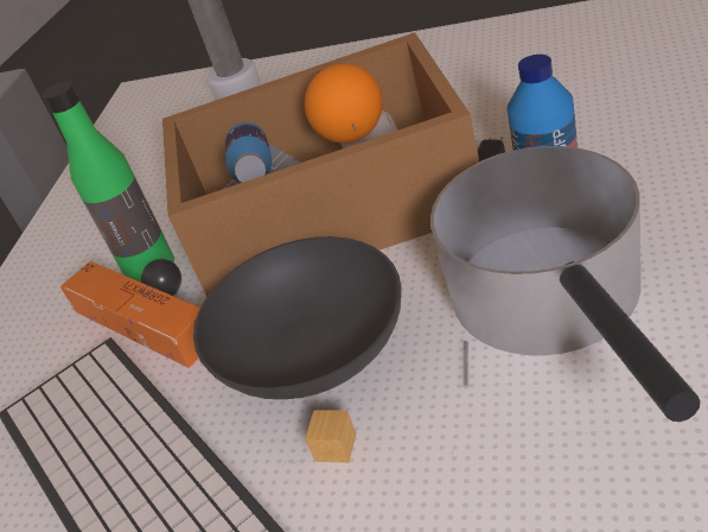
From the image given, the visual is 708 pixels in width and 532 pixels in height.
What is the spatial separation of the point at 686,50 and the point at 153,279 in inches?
26.17

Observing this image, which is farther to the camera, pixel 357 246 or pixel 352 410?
pixel 357 246

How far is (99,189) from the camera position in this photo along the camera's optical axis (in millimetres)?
857

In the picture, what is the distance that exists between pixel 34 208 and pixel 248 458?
145.0cm

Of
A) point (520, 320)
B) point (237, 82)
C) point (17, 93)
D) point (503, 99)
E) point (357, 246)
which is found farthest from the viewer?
point (17, 93)

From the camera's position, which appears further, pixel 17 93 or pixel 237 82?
pixel 17 93

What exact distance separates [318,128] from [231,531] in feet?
1.39

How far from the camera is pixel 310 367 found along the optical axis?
776 mm

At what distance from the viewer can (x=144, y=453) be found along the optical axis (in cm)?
73.2

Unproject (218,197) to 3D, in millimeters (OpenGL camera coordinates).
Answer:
(-128, 65, -808)

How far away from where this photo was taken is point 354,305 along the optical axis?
2.684 feet

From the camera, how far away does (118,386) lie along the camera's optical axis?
803mm

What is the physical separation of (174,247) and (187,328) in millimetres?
197

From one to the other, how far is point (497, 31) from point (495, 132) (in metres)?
0.25

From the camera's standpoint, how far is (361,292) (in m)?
0.82

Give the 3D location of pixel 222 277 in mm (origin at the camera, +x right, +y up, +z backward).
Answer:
(-133, -11, -863)

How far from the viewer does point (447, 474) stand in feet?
2.17

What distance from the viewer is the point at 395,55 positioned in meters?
0.96

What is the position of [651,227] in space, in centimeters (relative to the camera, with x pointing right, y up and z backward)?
(27.5, 3.6, -81.2)

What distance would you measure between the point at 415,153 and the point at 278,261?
6.69 inches

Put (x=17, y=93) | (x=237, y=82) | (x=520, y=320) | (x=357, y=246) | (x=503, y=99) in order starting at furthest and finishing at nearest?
(x=17, y=93), (x=237, y=82), (x=503, y=99), (x=357, y=246), (x=520, y=320)

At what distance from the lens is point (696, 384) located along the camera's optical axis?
670 millimetres
